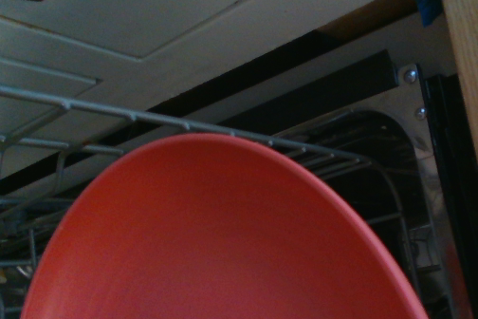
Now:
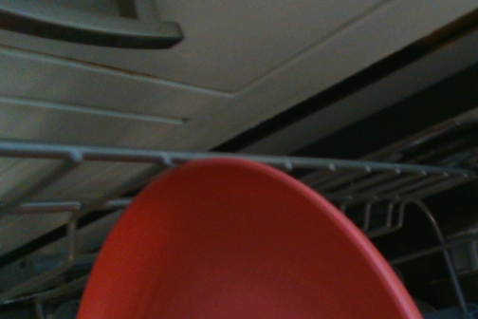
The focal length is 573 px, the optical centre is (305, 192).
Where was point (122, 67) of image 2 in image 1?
[19, 19]
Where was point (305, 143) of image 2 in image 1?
[225, 118]
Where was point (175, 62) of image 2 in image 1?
[71, 19]
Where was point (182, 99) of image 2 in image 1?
[89, 57]
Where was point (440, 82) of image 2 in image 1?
[340, 70]
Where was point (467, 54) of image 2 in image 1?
[364, 47]
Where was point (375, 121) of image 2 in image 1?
[284, 101]
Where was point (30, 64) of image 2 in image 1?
out of view
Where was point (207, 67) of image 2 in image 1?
[105, 28]
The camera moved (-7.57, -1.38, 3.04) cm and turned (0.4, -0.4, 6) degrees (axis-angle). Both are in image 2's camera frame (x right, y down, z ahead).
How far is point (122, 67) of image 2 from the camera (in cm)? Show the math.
Match in image 1: (19, 19)
Lens distortion: small
Corrected for the turn = (19, 19) rotated by (-0.4, 0.4, -6) degrees = (8, 54)
Shift in x = 8 − 122 = -114 px
Pixels from centre = 8 − 305 = -297 px
Depth = (focal length × move right − pixels from centre × move ahead) / shift = (573 × (-7.57) − (-297) × 3.04) / (-114) = (-4337.61 − (-902.88)) / (-114) = -3434.73 / (-114) = 30.1 cm
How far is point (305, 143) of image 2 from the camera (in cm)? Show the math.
Match in image 1: (225, 118)
Lens distortion: small
Corrected for the turn = (225, 118) rotated by (-0.4, 0.4, -6) degrees = (222, 131)
Shift in x = 222 − 305 = -83 px
Pixels from centre = 222 − 305 = -83 px
Depth = (focal length × move right − pixels from centre × move ahead) / shift = (573 × (-7.57) − (-83) × 3.04) / (-83) = (-4337.61 − (-252.32)) / (-83) = -4085.29 / (-83) = 49.2 cm
